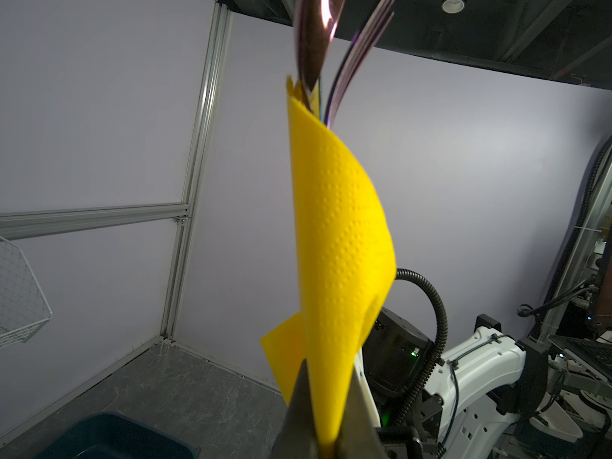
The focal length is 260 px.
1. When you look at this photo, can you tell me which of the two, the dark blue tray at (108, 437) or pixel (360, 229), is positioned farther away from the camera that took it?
dark blue tray at (108, 437)
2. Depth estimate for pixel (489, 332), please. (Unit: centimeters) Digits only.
36.6
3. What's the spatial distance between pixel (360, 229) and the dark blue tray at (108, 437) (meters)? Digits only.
0.712
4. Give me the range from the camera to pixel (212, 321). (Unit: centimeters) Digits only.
85.8
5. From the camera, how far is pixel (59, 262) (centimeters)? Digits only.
54.2
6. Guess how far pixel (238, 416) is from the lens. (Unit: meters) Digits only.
0.656
